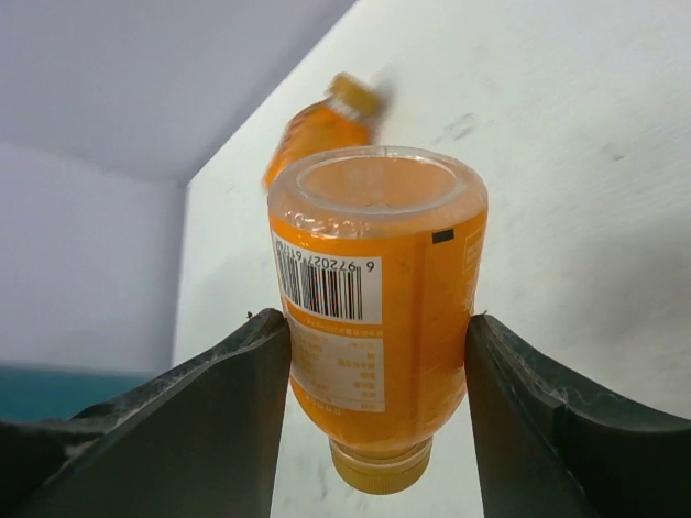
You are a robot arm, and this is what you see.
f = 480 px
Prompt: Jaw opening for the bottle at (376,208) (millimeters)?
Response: 50 millimeters.

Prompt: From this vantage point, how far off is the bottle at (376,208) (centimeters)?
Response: 12.1 centimeters.

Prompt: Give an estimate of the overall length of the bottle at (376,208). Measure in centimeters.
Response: 11.6 centimeters.

